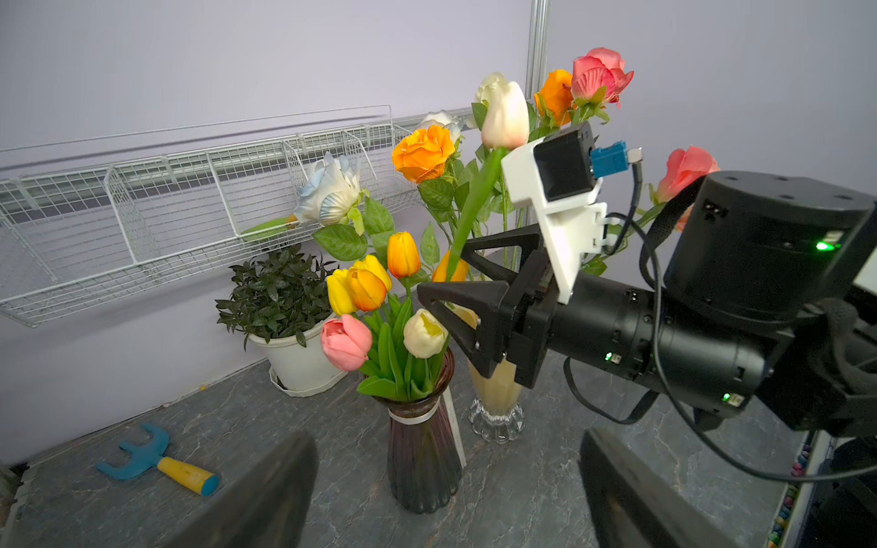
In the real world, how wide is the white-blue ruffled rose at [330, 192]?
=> 5.5 cm
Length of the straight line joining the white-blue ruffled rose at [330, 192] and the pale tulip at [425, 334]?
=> 16.8 cm
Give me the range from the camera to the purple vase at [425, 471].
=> 36.9 cm
